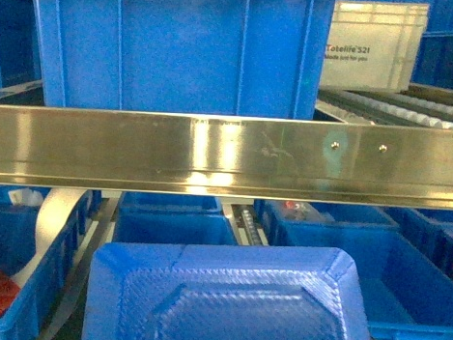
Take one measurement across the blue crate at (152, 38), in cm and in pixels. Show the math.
True span ≈ 31.3 cm
Edges: (39, 33), (323, 46)
Span in pixels = sqrt((323 - 39)^2 + (46 - 33)^2) = 284 px
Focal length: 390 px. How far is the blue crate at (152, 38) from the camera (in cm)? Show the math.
Distance = focal length * true span / span in pixels = 390 * 31.3 / 284 = 43.0 cm
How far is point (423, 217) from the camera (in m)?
1.196
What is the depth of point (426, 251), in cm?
120.7
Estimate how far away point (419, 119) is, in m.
0.710
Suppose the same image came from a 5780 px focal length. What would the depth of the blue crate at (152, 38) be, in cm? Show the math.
Distance = focal length * true span / span in pixels = 5780 * 31.3 / 284 = 637.0 cm
